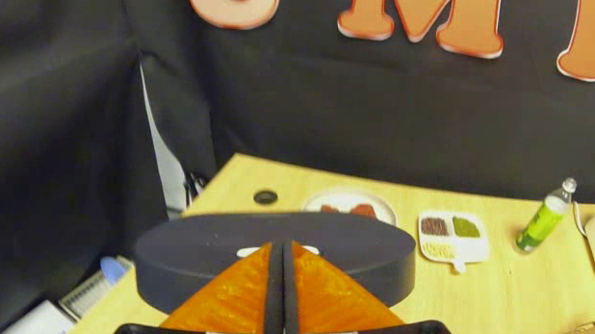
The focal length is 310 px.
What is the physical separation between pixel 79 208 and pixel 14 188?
11.02 inches

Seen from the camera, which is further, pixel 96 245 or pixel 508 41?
pixel 96 245

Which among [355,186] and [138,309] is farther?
[355,186]

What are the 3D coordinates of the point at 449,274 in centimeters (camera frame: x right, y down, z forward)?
(28.2, 23.8, 49.4)

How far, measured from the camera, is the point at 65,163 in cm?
65.6

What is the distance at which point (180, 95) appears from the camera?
94.6 cm

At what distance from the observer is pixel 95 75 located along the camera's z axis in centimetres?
67.8

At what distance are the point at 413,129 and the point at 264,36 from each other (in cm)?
43.6

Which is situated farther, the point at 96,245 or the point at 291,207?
the point at 96,245

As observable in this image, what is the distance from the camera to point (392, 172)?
2.534 ft

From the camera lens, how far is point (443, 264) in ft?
1.702

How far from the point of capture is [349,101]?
27.31 inches

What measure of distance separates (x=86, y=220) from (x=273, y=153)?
654 mm

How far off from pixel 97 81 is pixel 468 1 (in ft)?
3.071

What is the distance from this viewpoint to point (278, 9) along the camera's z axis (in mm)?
608

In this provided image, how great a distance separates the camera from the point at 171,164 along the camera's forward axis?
115.7 centimetres

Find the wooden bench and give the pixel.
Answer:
(506, 302)

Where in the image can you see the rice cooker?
(352,254)

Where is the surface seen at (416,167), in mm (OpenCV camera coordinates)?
(299, 8, 735)
